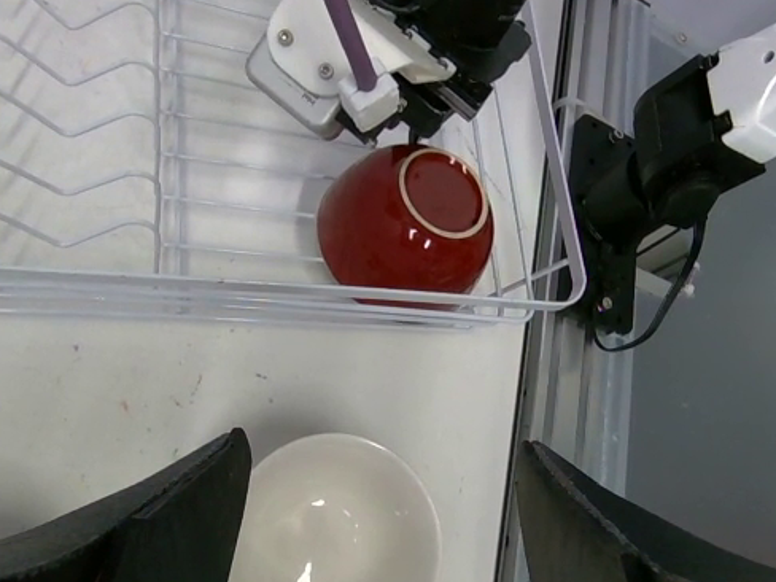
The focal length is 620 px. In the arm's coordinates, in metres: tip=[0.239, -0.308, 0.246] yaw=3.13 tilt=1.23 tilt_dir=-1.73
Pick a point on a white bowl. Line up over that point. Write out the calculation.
White bowl: pixel (339, 533)
Going straight down, the gripper lands at: (239, 527)
Gap right in the image ≈ 0.060 m
Gap up in the image ≈ -0.001 m
Image right, in the arm's axes = (cos(yaw), sin(yaw)) = (cos(3.13), sin(3.13)) = (-1.000, 0.012)
Image up, in the arm's axes = (-sin(yaw), cos(yaw)) = (-0.012, -1.000)
Move = gap right · image right + gap up · image up = 0.060 · (-1.000, 0.012) + (-0.001) · (-0.012, -1.000) = (-0.060, 0.002) m
New position = tip + move = (0.239, -0.308) + (-0.060, 0.002) = (0.179, -0.306) m
Distance to move = √((-0.060)² + 0.002²) = 0.060 m
Lined up before the move (within 0.02 m)? 0.060 ≥ 0.02, so no
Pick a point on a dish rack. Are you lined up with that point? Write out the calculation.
Dish rack: pixel (99, 166)
Going straight down, the gripper lands at: (239, 527)
Gap right in the image ≈ -0.105 m
Gap up in the image ≈ 0.208 m
Image right, in the arm's axes = (cos(yaw), sin(yaw)) = (cos(3.13), sin(3.13)) = (-1.000, 0.012)
Image up, in the arm's axes = (-sin(yaw), cos(yaw)) = (-0.012, -1.000)
Move = gap right · image right + gap up · image up = -0.105 · (-1.000, 0.012) + 0.208 · (-0.012, -1.000) = (0.103, -0.209) m
New position = tip + move = (0.239, -0.308) + (0.103, -0.209) = (0.342, -0.517) m
Distance to move = √(0.103² + (-0.209)²) = 0.233 m
Lined up (within 0.02 m)? 0.233 ≥ 0.02, so no
